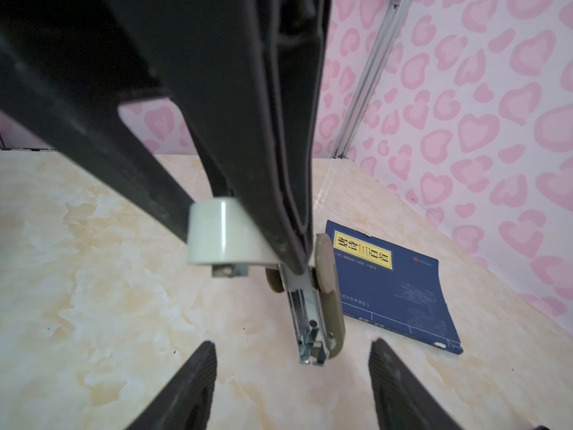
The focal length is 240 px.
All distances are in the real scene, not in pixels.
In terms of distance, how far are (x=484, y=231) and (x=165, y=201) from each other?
2.011ft

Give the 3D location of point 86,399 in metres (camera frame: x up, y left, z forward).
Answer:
(-0.119, 0.138, 0.169)

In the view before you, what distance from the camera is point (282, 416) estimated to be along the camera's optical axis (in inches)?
7.56

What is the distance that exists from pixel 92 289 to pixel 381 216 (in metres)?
0.467

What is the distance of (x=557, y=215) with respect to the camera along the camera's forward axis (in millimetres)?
404

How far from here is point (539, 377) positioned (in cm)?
29.4

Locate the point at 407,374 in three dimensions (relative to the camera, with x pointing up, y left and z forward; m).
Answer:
(-0.045, -0.037, 0.072)

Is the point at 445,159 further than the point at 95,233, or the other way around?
the point at 445,159

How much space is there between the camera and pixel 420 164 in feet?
1.914

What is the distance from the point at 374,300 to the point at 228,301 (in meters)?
0.175

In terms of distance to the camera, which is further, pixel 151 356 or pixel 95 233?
pixel 95 233

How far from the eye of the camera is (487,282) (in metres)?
0.421

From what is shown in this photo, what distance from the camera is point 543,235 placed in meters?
0.419

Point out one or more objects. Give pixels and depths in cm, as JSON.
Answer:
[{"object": "blue book", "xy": [396, 290], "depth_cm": 31.9}]

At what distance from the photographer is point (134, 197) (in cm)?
6.3

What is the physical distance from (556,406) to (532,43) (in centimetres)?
52.1

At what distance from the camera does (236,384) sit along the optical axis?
0.200m
